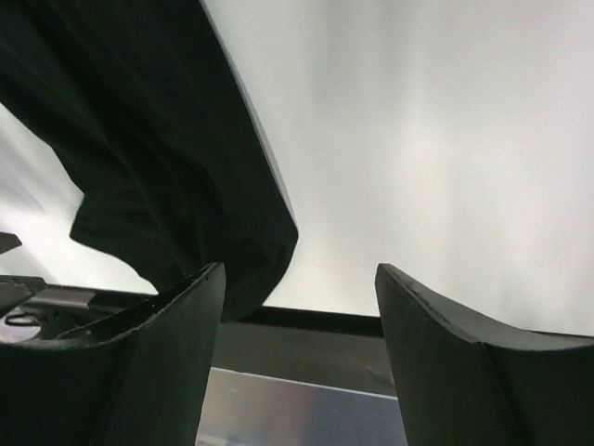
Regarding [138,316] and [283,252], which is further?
[283,252]

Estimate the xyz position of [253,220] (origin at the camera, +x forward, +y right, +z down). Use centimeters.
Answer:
(28.5, -3.7, 0.0)

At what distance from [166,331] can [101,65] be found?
0.224m

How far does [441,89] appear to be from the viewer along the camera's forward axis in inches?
7.69

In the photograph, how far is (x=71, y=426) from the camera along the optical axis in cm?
5.0

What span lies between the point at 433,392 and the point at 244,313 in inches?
10.91

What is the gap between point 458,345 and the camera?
0.238 feet

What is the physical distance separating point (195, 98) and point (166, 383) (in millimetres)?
191

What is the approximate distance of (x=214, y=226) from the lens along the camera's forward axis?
0.963ft

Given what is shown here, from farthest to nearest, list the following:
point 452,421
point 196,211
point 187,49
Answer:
point 196,211 > point 187,49 > point 452,421

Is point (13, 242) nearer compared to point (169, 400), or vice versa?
point (169, 400)

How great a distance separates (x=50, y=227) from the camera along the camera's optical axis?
1.254 feet

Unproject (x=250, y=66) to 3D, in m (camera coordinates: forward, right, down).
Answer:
(0.217, -0.031, -0.096)

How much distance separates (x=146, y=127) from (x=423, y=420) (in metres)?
0.252

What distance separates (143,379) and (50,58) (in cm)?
24.7

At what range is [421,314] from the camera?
0.310 ft

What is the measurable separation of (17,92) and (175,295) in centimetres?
27.2

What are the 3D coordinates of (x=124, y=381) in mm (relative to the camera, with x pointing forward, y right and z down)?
(64, -33, 30)

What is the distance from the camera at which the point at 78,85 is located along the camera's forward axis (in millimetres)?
238

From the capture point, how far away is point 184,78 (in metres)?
0.220

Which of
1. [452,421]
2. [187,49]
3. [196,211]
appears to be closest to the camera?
[452,421]

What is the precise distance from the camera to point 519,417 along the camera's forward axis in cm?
5.3
